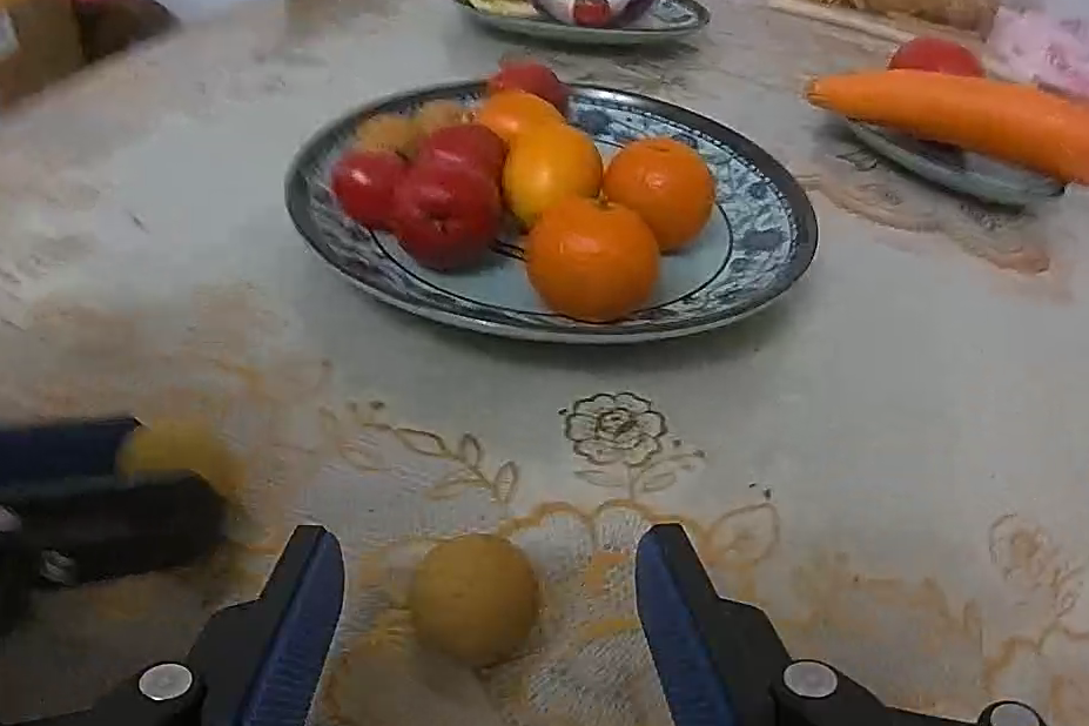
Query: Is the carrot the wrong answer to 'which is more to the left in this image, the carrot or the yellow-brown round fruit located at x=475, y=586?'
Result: yes
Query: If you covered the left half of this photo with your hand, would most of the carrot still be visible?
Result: yes
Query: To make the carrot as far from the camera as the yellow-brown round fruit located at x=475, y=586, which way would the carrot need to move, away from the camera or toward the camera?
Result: toward the camera
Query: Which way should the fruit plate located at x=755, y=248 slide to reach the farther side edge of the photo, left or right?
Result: left
